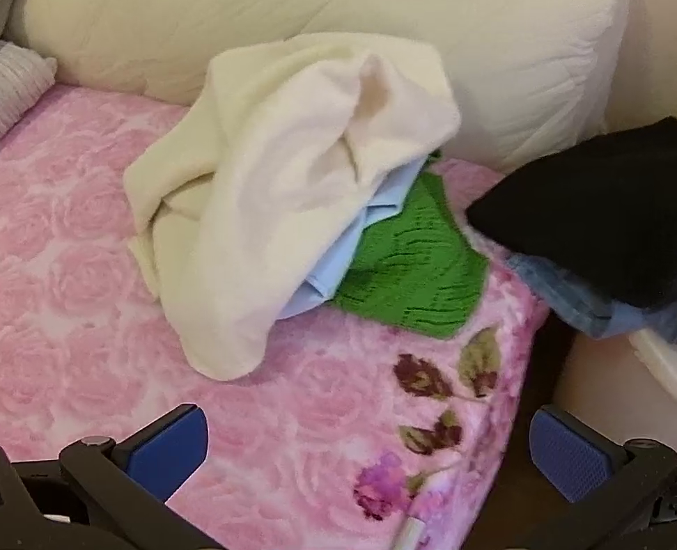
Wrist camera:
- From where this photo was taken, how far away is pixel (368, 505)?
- 41.0 centimetres.
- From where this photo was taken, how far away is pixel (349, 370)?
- 49.1 centimetres.
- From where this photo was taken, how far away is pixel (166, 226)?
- 55.9 centimetres.
